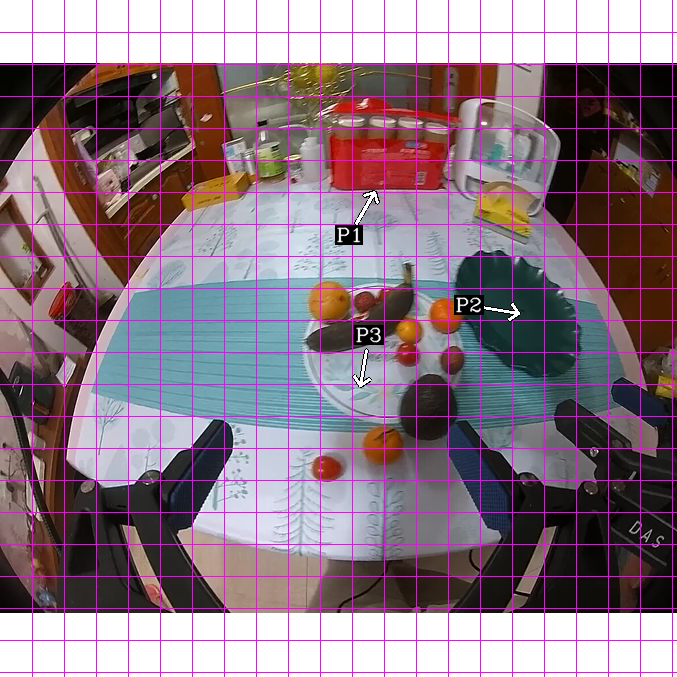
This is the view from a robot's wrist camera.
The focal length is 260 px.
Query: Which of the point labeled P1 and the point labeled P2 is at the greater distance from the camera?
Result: the point labeled P1
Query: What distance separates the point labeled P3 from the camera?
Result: 292 millimetres
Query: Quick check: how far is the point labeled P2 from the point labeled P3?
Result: 273 millimetres
